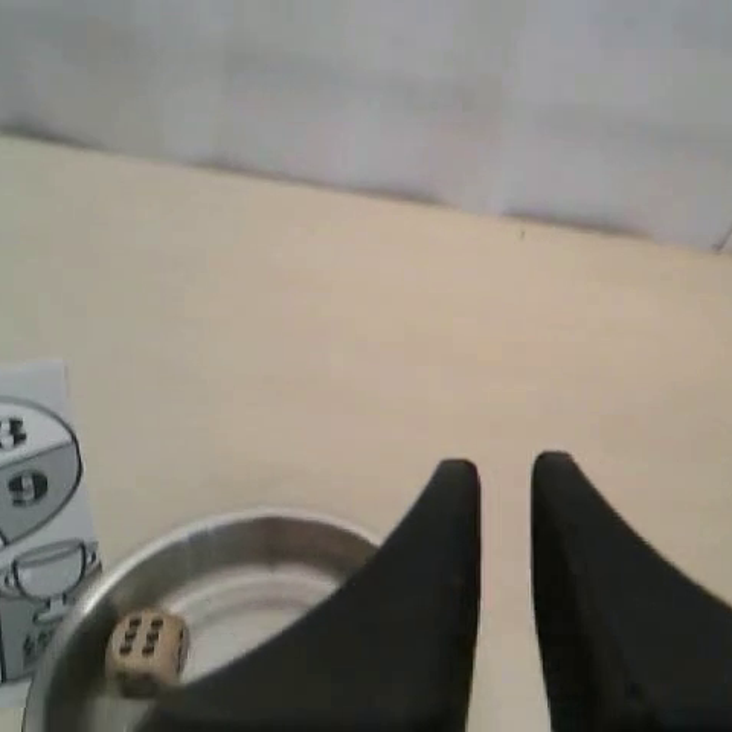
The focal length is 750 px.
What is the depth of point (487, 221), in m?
0.685
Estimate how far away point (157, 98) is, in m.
0.621
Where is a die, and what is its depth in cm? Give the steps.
Position in the image: (150, 639)
Endpoints: (147, 609), (147, 696)
Size in pixels = 696 - 609 = 87 px
Physical size ≈ 3.8 cm
Distance from the camera = focal length * physical size / size in pixels = 750 * 3.8 / 87 = 32.8 cm
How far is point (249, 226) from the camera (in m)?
0.615
